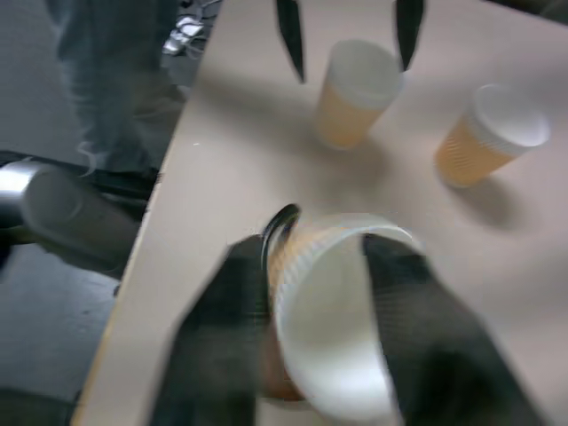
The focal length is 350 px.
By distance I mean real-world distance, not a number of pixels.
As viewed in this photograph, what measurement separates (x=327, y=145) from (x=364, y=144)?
43 mm

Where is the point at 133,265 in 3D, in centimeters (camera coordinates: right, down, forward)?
(-11.0, 4.0, 26.3)

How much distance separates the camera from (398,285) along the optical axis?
7.1 cm

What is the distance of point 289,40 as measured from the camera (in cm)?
22.4

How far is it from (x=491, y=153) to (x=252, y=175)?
21.8 centimetres

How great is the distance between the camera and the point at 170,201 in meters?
0.293

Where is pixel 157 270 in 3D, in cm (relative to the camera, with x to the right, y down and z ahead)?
(-9.2, 4.3, 26.3)

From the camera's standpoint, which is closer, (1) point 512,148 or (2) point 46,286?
(1) point 512,148

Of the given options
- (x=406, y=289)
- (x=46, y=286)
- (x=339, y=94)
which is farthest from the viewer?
(x=46, y=286)

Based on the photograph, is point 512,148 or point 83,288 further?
point 83,288

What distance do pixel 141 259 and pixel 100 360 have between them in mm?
73

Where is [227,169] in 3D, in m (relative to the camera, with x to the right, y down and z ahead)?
(-0.047, -0.040, 0.318)

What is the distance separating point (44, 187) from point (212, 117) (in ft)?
0.616

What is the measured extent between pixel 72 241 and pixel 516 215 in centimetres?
47.8

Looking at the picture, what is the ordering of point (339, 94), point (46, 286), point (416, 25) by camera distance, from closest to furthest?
1. point (416, 25)
2. point (339, 94)
3. point (46, 286)

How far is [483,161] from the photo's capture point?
1.074 feet

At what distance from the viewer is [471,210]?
1.160 ft

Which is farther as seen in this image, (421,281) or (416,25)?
(416,25)

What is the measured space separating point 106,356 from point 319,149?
25.1 centimetres

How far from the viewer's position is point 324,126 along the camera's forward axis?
1.108 ft

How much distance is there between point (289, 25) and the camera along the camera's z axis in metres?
0.220

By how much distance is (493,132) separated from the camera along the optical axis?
0.301 meters

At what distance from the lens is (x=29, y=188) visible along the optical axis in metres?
0.343
